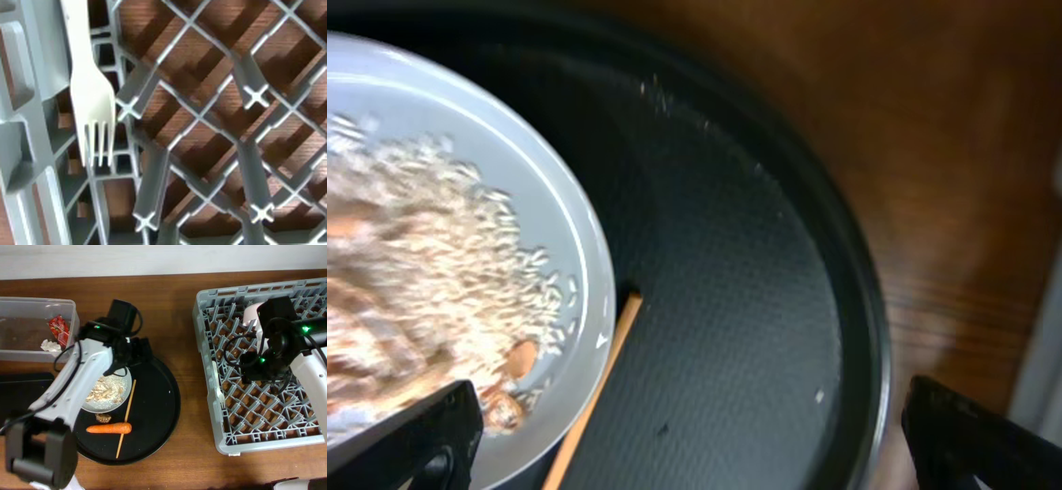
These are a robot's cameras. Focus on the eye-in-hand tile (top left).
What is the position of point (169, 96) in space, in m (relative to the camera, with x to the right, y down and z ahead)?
(0.004, -0.016, 0.280)

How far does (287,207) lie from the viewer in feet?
0.967

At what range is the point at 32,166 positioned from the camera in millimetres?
209

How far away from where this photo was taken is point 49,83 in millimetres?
231

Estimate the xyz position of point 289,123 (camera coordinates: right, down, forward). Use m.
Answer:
(0.079, 0.001, 0.279)

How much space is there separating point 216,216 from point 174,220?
30 mm

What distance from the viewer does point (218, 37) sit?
265 mm

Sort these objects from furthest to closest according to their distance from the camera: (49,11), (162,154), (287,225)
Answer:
(287,225) → (162,154) → (49,11)

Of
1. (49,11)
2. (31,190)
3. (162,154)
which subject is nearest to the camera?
(31,190)

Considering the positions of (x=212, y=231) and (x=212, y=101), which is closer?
(x=212, y=101)

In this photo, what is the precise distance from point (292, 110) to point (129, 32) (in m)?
0.106

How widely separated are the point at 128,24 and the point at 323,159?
0.149 m

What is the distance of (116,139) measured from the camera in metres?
0.280

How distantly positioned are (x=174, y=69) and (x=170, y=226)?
0.099 m

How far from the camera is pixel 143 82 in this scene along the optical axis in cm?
20.8

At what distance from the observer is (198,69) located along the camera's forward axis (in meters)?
0.273

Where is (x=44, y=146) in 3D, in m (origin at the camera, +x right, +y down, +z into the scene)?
(-0.057, 0.012, 0.223)

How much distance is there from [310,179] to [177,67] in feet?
0.372

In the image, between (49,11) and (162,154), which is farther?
(162,154)

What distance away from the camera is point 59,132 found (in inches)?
10.42

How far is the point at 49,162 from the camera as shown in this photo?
225 millimetres

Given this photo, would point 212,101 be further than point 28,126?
Yes
